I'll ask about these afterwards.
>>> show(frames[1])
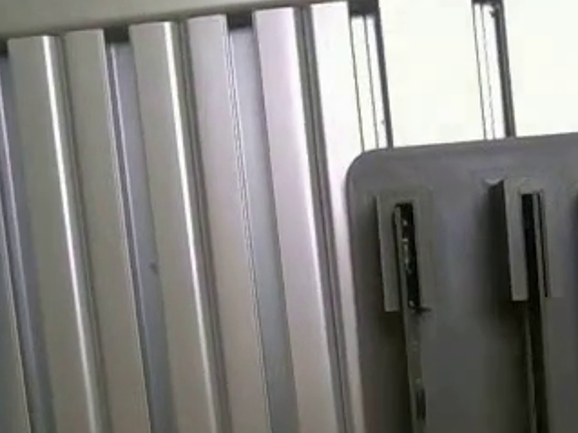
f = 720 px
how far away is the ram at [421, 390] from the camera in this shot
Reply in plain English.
The ram at [421, 390] has a depth from the camera of 21.3 centimeters.
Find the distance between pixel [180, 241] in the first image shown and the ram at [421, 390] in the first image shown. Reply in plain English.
A string stretched from pixel [180, 241] in the first image shown to the ram at [421, 390] in the first image shown would measure 9.3 centimeters.
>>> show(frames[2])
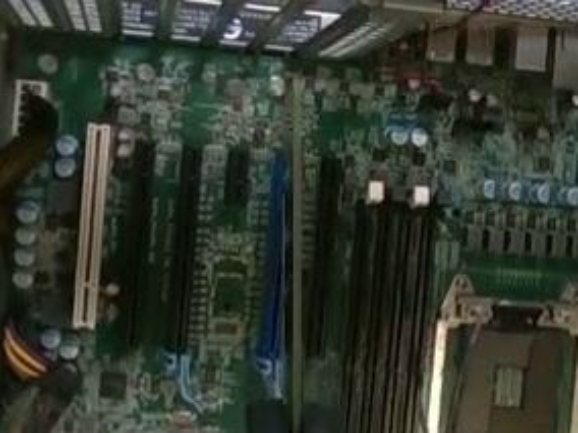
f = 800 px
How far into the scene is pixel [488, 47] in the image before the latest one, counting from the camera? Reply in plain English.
The depth at pixel [488, 47] in the image before the latest one is 23.6 centimeters.
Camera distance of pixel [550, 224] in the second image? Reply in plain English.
The depth at pixel [550, 224] in the second image is 38.6 centimeters.
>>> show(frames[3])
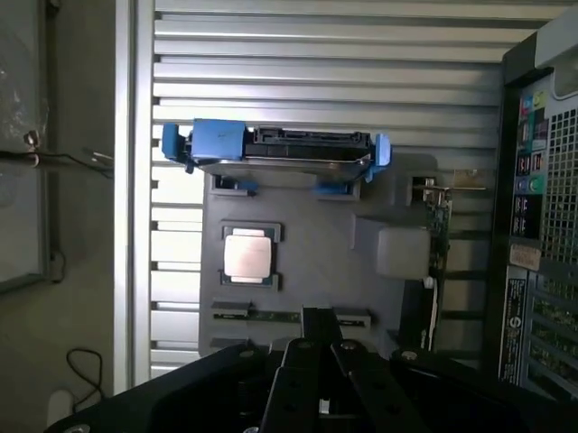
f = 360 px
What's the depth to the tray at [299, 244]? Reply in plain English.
From the look of it, the tray at [299, 244] is 33.6 centimeters from the camera.
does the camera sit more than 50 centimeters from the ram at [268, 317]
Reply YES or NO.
NO
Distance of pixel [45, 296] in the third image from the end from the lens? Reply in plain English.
Pixel [45, 296] in the third image from the end is at a depth of 24.8 centimeters.
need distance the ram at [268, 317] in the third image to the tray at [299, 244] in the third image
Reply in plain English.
The distance separating the ram at [268, 317] in the third image and the tray at [299, 244] in the third image is roughly 7.6 centimeters.
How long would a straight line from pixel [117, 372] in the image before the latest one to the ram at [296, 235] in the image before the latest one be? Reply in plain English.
The distance separating pixel [117, 372] in the image before the latest one and the ram at [296, 235] in the image before the latest one is roughly 10.0 centimeters.
